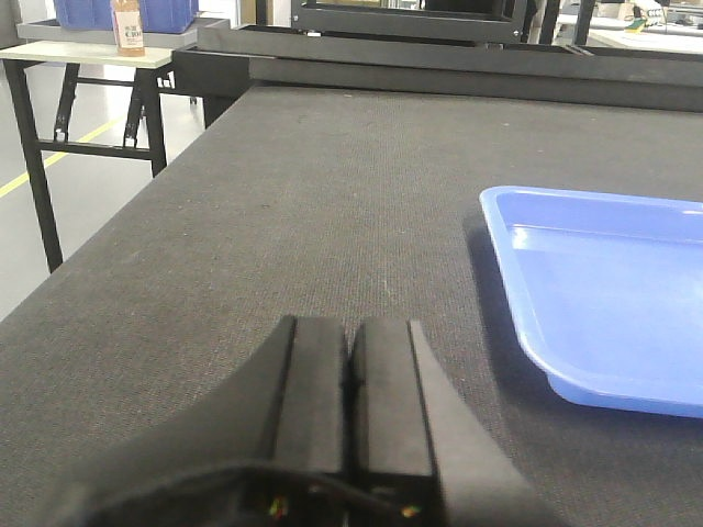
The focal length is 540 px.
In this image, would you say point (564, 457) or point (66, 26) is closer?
point (564, 457)

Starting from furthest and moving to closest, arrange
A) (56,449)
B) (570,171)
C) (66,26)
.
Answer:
(66,26) > (570,171) > (56,449)

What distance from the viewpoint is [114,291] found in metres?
0.38

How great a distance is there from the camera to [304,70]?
0.95 metres

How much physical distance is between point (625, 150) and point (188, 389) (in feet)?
2.17

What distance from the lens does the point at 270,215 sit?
0.50 metres

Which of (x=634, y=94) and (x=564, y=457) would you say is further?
(x=634, y=94)

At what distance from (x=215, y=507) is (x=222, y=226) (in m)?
0.42

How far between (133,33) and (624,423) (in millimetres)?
1279

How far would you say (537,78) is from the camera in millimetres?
934

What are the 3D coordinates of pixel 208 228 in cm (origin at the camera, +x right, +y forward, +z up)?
(-11.3, 46.7, 0.9)

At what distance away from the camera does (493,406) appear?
0.29m

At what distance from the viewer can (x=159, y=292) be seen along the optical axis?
37.7cm

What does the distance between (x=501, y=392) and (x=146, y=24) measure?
1432 mm

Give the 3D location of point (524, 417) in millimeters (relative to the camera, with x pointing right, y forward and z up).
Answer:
(97, 288, -94)

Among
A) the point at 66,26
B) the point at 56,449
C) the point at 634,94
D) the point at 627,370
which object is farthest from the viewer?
the point at 66,26

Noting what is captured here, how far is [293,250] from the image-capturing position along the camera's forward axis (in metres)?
0.44

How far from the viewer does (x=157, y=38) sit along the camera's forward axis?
1.39 metres

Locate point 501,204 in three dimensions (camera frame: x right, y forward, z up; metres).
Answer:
(0.146, 0.492, 0.032)

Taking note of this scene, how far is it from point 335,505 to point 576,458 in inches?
9.57

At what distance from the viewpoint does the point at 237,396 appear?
83 mm

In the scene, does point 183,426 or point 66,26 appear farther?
point 66,26

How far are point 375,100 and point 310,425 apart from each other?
86.7 cm
